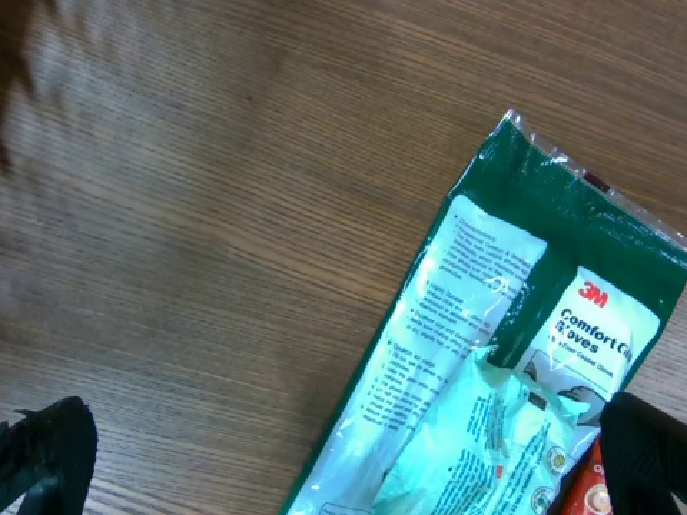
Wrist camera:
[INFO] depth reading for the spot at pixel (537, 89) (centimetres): 23.7
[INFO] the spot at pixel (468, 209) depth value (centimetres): 22.3
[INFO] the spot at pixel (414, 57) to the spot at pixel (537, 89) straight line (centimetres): 6.7
